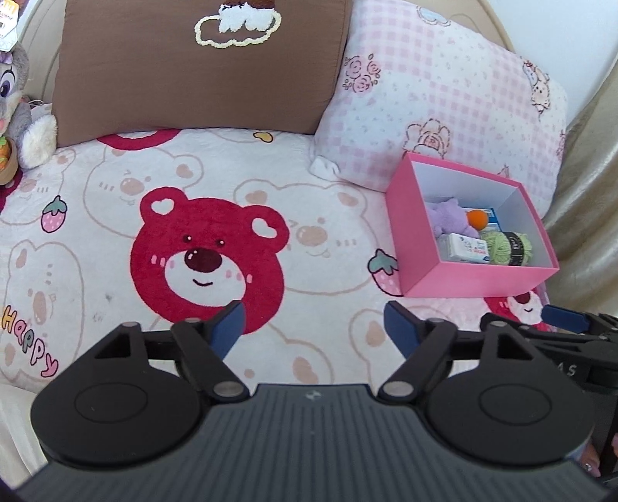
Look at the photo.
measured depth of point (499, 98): 45.2 centimetres.
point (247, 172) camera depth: 48.4 centimetres.
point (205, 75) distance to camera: 42.8 centimetres.
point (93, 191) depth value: 40.0 centimetres.
